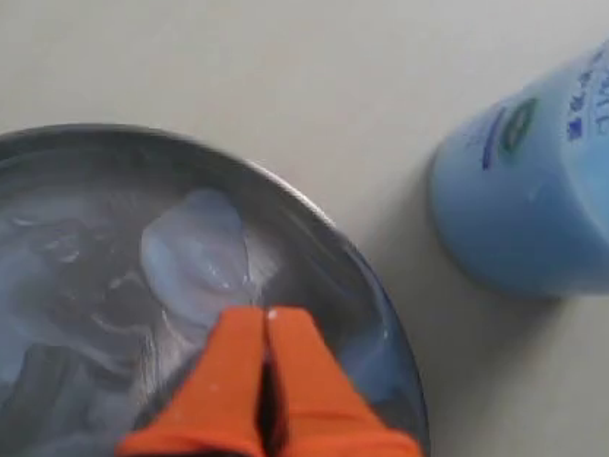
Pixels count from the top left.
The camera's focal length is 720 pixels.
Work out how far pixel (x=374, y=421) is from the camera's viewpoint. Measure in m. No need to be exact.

It's 0.09 m away.

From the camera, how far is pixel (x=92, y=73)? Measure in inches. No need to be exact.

Approximately 12 in.

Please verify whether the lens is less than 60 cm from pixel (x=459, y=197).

Yes.

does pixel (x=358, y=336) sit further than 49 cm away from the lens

No.

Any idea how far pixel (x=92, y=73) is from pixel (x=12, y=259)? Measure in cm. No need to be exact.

They're about 8 cm apart.

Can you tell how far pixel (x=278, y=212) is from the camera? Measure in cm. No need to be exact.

It's 30 cm away.

